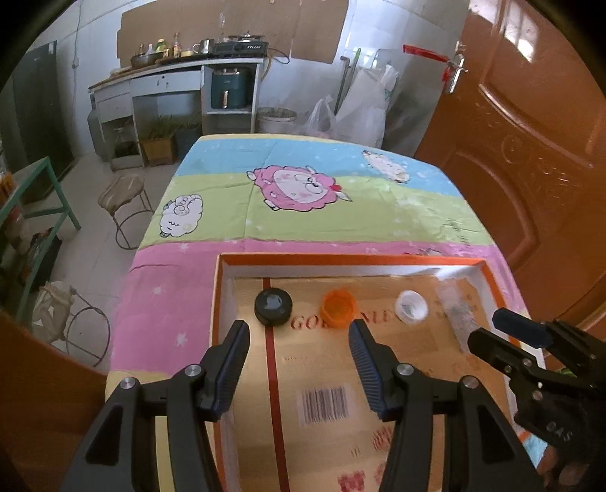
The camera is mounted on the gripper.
Taking depth into account, what's the distance between the spot at pixel x=152, y=294 and the spot at pixel x=485, y=342?
[A] 0.160 m
[B] 0.403 m
[C] 0.254 m
[D] 0.640 m
Answer: [C]
Taking depth into account, what's the distance between the spot at pixel x=156, y=103 and the spot at pixel x=117, y=179?
[A] 0.862 m
[B] 0.539 m
Answer: [A]
Taking depth into account, what's the distance between the spot at pixel x=373, y=325 and the spot at pixel x=397, y=215?
[A] 0.088 m
[B] 0.172 m
[C] 0.336 m
Answer: [B]
Given the spot at pixel x=373, y=325 and the spot at pixel x=212, y=192, return the one farther from the camera.
[A] the spot at pixel x=373, y=325
[B] the spot at pixel x=212, y=192
Answer: [B]
What distance separates the spot at pixel x=156, y=103 from the camera?
[A] 2.282 m
[B] 1.152 m
Answer: [B]
Which would the camera see as farther away: the spot at pixel x=152, y=294 or the spot at pixel x=117, y=179?
[A] the spot at pixel x=152, y=294
[B] the spot at pixel x=117, y=179
Answer: [B]
The spot at pixel x=397, y=215 nearer to the lens than the spot at pixel x=485, y=342?
[A] Yes
[B] No
Answer: [B]
